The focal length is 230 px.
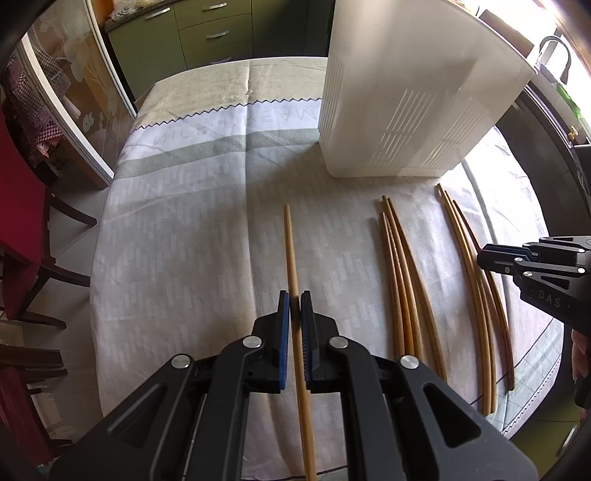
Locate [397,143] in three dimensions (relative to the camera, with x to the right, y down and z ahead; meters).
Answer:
(0.074, -0.071, 0.140)

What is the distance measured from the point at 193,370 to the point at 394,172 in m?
0.20

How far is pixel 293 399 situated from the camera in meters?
0.12

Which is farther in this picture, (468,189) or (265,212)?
(468,189)

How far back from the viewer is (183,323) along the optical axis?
13.8 centimetres

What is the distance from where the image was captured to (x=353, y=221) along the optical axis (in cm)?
17.0

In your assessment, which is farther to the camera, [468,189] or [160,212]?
[468,189]

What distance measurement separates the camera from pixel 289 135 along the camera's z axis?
19.8 cm

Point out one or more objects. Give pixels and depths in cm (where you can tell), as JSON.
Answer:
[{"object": "red chair", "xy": [14, 221]}, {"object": "white utensil holder", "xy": [413, 107], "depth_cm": 10.6}, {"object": "single light chopstick", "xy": [290, 241], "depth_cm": 14.4}, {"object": "round table", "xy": [177, 229], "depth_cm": 16.0}]

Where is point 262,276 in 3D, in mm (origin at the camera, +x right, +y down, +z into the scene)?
(-21, 23, 153)

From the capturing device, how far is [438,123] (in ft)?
0.39

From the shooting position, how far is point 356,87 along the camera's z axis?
0.318ft

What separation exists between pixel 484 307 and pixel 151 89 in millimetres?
490

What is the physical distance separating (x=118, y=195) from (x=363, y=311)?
0.24 metres

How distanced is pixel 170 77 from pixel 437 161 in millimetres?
374

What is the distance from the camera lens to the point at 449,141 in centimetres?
13.5

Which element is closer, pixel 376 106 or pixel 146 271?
pixel 376 106

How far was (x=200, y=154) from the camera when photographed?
186 millimetres
